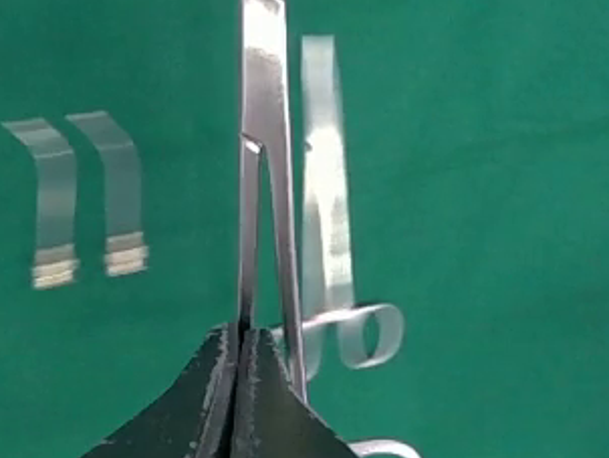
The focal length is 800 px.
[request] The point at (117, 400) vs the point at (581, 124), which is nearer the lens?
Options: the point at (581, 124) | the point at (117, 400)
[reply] the point at (117, 400)
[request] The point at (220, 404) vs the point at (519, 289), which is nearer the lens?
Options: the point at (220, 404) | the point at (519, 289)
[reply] the point at (220, 404)
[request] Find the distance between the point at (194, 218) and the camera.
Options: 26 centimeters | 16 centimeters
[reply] 26 centimeters
